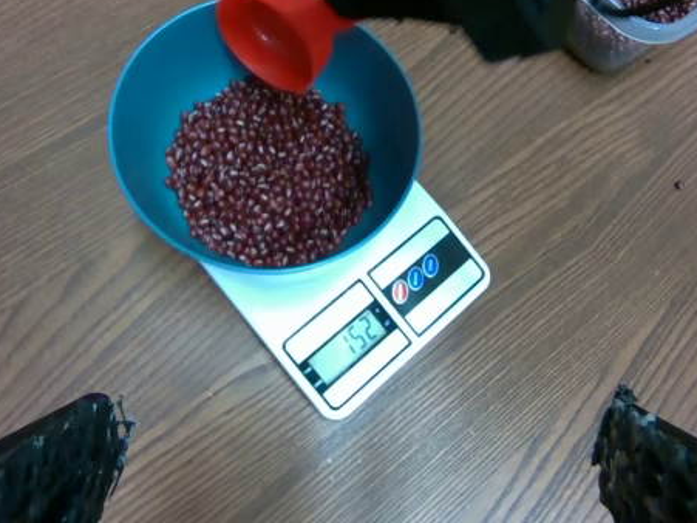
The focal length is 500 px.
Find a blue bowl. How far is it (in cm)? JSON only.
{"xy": [183, 67], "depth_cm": 30.3}
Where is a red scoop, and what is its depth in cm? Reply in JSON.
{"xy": [278, 22], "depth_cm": 26.9}
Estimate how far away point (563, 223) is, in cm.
39.2
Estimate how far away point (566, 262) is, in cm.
38.3
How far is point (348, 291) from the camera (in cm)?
33.2
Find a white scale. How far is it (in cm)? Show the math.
Location: (343, 319)
Edge pixels: (267, 347), (440, 207)
Size in pixels = sqrt((440 - 267)^2 + (347 - 207)^2) = 223 px
Physical size: about 15.2 cm
Depth = focal length * physical size / size in pixels = 500 * 15.2 / 223 = 34.1 cm
